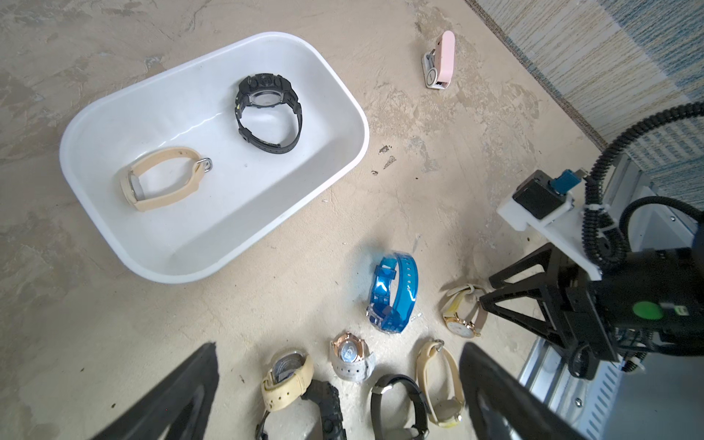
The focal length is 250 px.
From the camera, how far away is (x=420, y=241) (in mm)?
310

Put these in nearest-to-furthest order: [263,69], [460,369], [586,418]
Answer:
[460,369] < [263,69] < [586,418]

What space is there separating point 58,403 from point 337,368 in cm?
22.7

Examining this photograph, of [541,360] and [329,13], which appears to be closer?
[541,360]

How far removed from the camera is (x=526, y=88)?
435 mm

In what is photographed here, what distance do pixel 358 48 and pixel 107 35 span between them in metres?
0.307

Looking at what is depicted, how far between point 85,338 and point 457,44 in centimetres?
59.6

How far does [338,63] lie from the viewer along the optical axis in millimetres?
348

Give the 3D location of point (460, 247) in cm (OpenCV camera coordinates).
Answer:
(15.8, 4.2, 32.2)

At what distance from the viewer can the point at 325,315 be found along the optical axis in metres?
0.261

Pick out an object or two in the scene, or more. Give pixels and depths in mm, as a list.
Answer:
- white storage box [182, 235]: 244 mm
- black digital watch [267, 110]: 300 mm
- beige-strapped watch [164, 179]: 253 mm

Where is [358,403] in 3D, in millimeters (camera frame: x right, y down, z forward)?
(18, 180, 248)

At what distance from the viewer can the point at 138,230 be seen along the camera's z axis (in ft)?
0.693

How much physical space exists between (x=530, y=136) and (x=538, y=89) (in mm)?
106

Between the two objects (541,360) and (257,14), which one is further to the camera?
(257,14)

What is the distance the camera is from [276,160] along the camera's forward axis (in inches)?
11.36

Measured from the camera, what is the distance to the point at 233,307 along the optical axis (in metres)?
0.242

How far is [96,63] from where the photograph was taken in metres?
0.271
